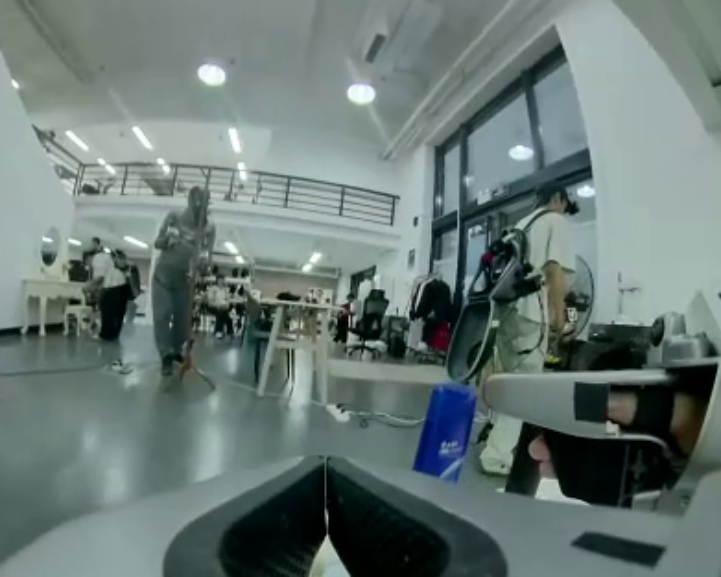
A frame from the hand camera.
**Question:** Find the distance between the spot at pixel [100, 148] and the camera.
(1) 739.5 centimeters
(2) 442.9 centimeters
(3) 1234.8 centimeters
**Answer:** (2)

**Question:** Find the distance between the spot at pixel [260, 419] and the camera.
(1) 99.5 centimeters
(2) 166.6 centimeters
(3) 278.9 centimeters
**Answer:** (2)

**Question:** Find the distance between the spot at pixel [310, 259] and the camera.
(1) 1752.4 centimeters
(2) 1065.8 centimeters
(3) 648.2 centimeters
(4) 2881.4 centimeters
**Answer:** (3)

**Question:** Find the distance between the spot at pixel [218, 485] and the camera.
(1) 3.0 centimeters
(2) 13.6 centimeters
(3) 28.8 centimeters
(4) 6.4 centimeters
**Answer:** (4)

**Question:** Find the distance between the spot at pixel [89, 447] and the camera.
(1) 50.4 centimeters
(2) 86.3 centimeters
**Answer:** (2)

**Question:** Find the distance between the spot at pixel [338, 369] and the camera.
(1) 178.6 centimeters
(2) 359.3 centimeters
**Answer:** (2)

